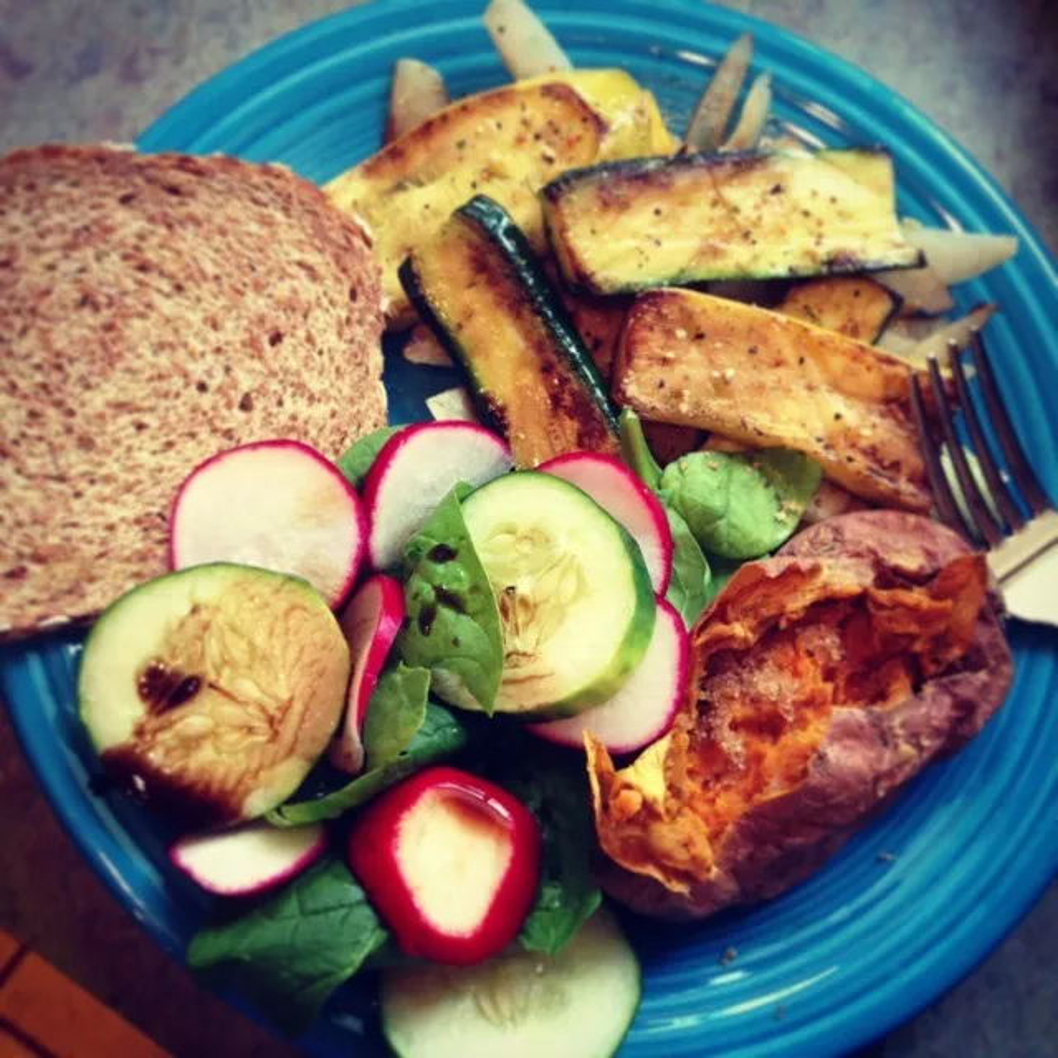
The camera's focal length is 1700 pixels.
Prompt: How wide is the baked sweet potato seen at (804, 713), for grasping purposes? [centimetres] Leave out the unit.
Response: 5.3

Prompt: How wide is the zucchini with green skin seen at (724, 219), for grasping purposes? [centimetres] Leave out the unit.
Response: 2.8

Prompt: How wide is the sliced onion seen at (719, 98), for grasping purposes? [centimetres] Leave out the unit.
Response: 0.8

Prompt: Actual length of the cucumber slice seen at (559, 594), please. [centimetres] Leave out the unit.
Response: 4.9

Prompt: Check the length of the baked sweet potato seen at (804, 713). [centimetres] Leave out the unit.
Response: 10.1

Prompt: Give me the longest visible dimension of the radish slice seen at (366, 660). [centimetres] Leave out the unit.
Response: 4.0

Prompt: If you measured the zucchini with green skin seen at (724, 219) with a tape, what would you get along its longest side? [centimetres] Leave out the unit.
Response: 7.8

